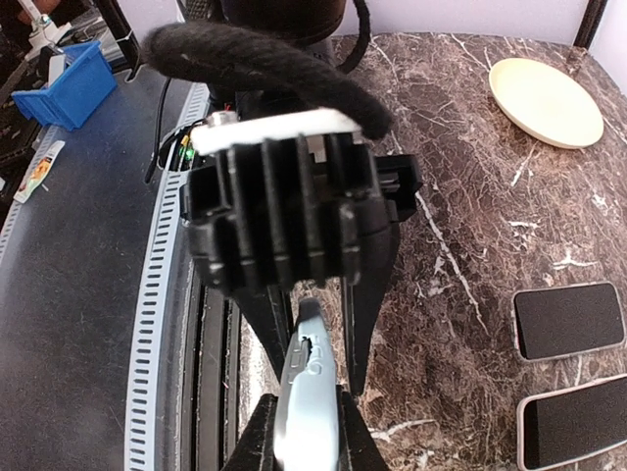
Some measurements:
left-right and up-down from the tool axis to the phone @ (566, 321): right by 265 mm; down by 103 mm
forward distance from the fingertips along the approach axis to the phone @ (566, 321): 138 mm
